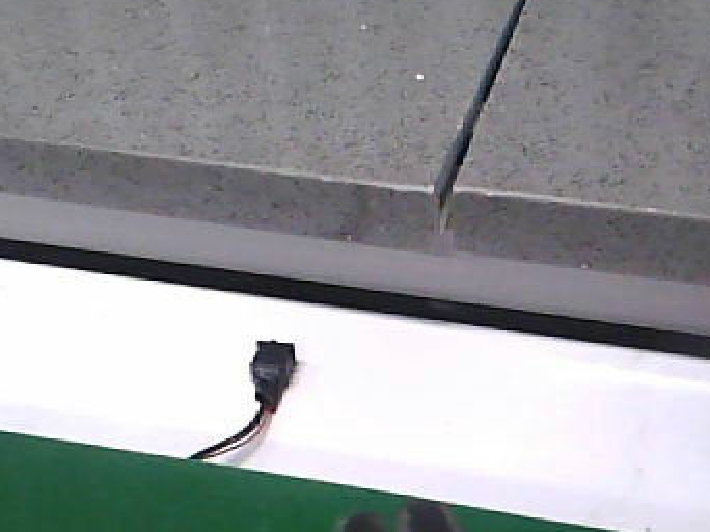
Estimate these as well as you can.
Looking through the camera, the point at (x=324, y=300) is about 23 inches away.
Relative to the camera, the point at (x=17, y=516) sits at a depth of 15 inches.
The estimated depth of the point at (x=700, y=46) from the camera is 24 inches.
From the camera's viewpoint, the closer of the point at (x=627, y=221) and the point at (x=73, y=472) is the point at (x=73, y=472).
